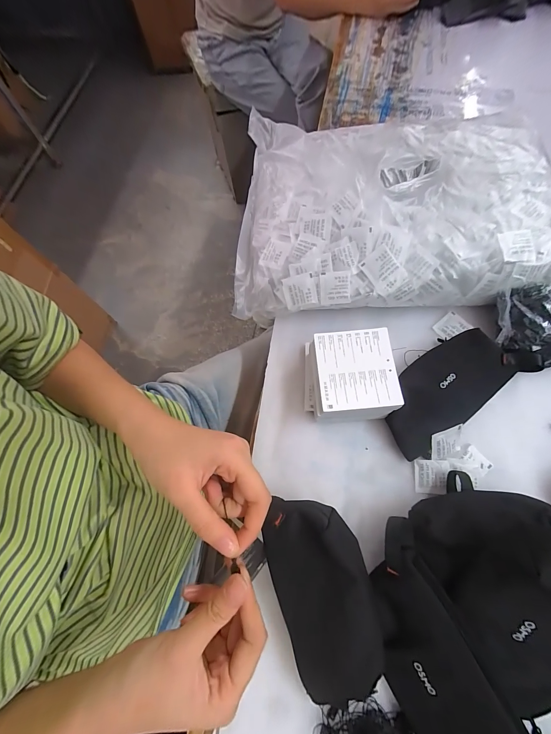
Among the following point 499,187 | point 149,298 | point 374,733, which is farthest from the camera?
point 149,298

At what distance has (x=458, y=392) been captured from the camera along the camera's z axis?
34.6 cm

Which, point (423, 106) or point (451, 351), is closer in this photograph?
point (451, 351)

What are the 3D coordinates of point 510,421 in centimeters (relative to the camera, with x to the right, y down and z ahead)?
(30.3, 7.3, 35.6)

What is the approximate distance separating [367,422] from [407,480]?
85mm

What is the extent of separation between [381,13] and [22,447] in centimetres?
114.3

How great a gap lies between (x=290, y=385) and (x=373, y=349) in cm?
11.9

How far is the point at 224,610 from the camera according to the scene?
0.178 m

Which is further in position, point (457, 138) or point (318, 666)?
point (457, 138)

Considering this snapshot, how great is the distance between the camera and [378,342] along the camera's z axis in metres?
0.353

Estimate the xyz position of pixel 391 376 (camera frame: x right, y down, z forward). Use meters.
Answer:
(0.135, 0.014, 0.333)

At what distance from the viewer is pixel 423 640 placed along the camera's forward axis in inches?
9.18

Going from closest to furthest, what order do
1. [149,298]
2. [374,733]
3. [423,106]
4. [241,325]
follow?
1. [374,733]
2. [423,106]
3. [241,325]
4. [149,298]

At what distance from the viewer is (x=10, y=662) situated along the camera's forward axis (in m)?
0.192

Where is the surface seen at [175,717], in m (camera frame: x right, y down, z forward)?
(-0.059, 0.211, 0.159)

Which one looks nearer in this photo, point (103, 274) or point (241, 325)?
point (241, 325)

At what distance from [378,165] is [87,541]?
1.799 feet

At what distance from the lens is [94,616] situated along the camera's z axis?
0.258 m

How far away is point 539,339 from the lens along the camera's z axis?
0.357 m

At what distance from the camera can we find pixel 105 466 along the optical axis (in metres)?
0.300

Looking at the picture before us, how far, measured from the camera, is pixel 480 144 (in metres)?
0.450

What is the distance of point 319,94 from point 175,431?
1.311 m

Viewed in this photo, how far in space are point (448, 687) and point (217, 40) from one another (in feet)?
5.402
